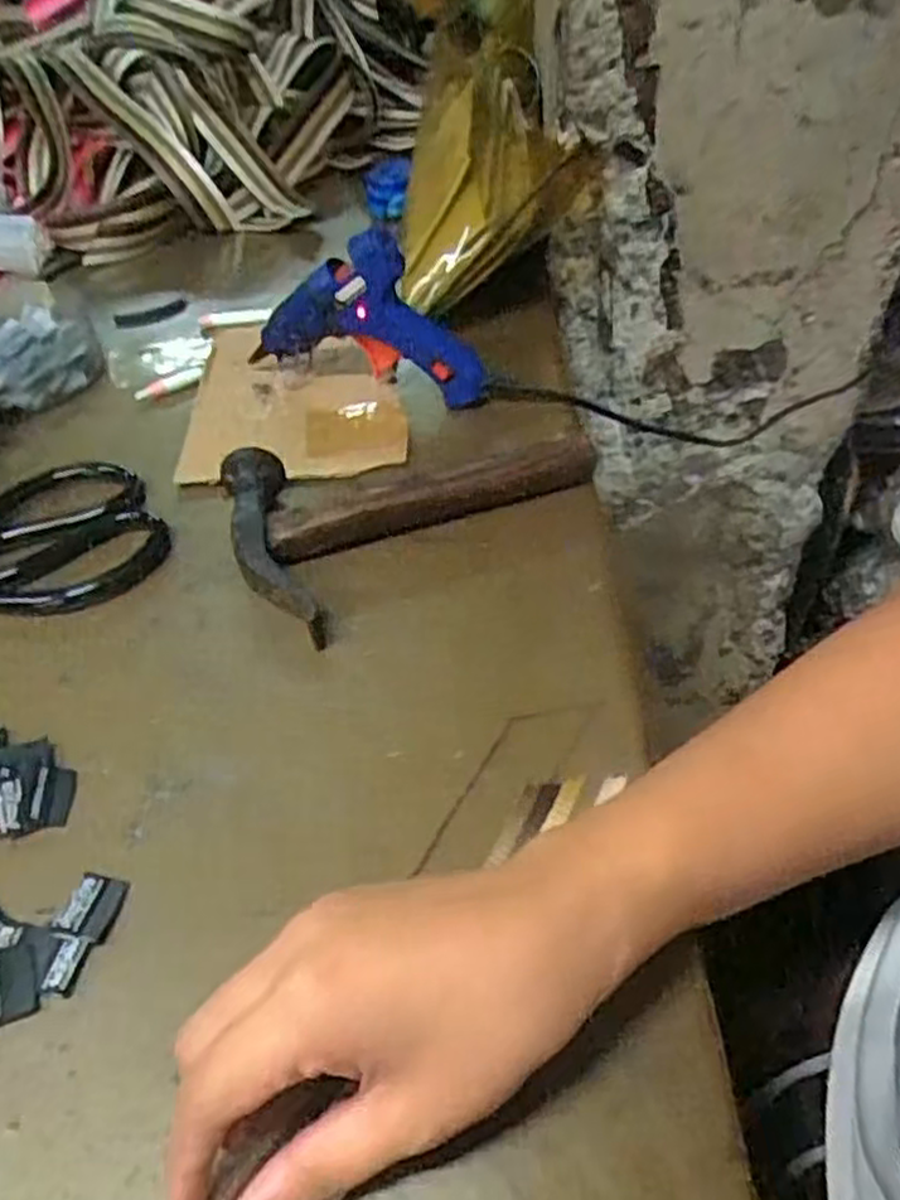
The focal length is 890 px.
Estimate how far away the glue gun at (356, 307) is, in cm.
49.8
